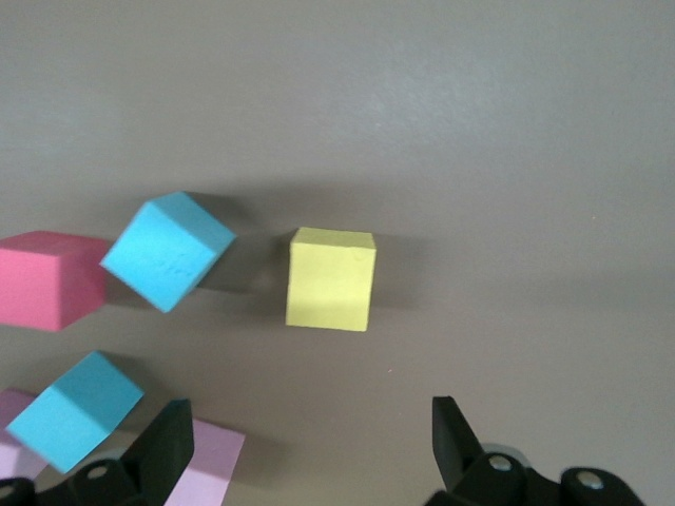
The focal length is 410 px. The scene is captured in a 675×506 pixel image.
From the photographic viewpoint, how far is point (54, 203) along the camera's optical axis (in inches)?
13.38

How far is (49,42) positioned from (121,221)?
143 millimetres

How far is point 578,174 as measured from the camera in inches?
12.77

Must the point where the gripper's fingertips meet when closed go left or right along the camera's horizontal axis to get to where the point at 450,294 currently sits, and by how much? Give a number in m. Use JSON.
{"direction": "right", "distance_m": 0.107}

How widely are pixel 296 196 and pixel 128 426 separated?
0.924 ft

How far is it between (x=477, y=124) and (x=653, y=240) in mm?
180

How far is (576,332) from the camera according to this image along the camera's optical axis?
360 mm

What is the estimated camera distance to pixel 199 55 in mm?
307

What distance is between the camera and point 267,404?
38.5 cm

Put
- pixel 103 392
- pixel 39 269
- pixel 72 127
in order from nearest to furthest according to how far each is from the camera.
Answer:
pixel 39 269 < pixel 72 127 < pixel 103 392

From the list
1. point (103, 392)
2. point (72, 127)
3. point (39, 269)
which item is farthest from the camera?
point (103, 392)

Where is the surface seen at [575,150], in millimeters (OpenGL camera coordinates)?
(186, 83, -320)

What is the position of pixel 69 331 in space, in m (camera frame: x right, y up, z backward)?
(-0.248, -0.070, -0.370)

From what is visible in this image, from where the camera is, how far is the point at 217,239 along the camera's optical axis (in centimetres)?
31.3

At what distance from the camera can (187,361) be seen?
1.228 feet

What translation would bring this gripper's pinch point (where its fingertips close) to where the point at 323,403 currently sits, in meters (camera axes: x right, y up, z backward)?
(-0.005, -0.080, -0.219)

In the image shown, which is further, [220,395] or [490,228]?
[220,395]

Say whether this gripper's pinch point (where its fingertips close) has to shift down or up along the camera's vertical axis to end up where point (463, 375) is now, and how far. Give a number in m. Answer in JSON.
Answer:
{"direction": "down", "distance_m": 0.051}

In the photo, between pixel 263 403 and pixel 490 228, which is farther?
pixel 263 403

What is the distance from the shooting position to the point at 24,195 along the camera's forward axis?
0.338 metres

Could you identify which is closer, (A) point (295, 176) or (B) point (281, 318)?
(A) point (295, 176)

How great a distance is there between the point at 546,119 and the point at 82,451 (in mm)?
459

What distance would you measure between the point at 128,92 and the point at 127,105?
1.0 cm

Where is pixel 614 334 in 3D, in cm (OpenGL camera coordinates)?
(24.4, -7.1, -35.9)

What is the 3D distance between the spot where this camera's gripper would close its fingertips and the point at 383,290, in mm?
198

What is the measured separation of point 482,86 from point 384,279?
17.1 cm

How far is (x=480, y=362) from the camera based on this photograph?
14.54 inches
